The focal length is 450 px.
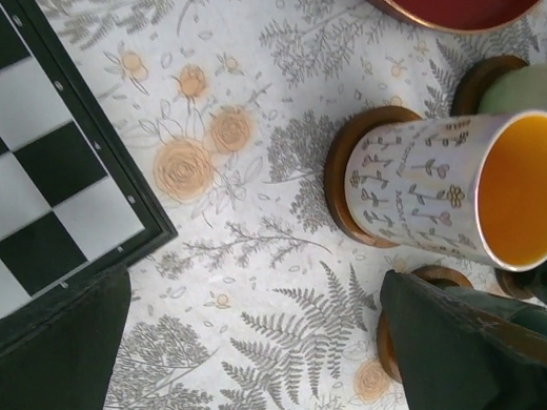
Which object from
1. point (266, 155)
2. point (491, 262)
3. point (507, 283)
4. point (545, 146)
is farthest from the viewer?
point (507, 283)

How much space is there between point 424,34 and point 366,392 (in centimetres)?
29.8

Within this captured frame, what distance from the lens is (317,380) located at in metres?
0.35

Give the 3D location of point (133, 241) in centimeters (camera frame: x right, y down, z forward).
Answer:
(-8.2, 2.1, 26.1)

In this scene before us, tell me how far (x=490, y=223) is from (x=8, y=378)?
286 millimetres

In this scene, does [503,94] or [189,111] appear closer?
[189,111]

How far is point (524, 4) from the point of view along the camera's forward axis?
0.38 meters

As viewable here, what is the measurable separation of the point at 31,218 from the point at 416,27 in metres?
0.31

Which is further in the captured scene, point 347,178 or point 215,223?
point 347,178

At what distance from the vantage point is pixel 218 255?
30.7cm

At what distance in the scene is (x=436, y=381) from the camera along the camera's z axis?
108 mm

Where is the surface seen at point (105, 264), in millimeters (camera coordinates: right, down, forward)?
(-96, 34, 255)

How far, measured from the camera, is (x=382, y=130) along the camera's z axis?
31.9cm

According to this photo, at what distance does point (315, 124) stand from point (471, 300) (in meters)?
0.17

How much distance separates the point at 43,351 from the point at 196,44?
239mm

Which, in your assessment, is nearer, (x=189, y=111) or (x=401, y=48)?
(x=189, y=111)

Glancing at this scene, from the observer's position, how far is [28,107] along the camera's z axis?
232 mm

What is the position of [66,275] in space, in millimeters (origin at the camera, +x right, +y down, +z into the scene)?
(-115, 40, 247)

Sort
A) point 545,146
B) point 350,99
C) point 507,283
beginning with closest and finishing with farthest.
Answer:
point 545,146
point 350,99
point 507,283

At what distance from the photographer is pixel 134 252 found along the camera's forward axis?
26.1cm

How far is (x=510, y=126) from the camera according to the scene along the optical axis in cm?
25.3

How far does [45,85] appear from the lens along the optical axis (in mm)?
235

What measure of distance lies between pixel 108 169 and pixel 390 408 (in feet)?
1.02
